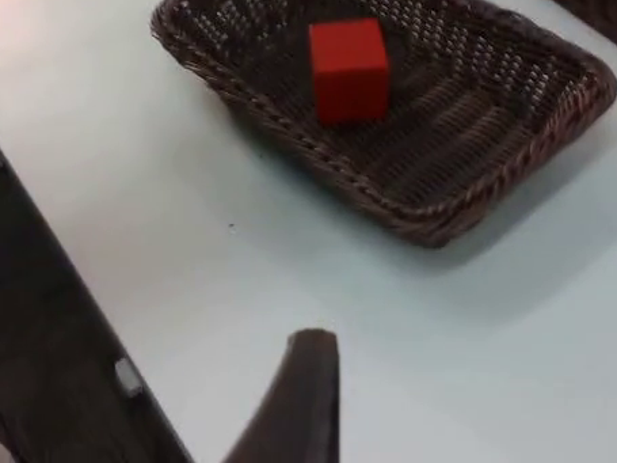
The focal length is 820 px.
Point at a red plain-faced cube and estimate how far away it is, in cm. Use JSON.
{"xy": [349, 54], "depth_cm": 54.9}
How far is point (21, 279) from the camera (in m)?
1.461
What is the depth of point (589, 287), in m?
0.481
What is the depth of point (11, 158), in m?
0.573
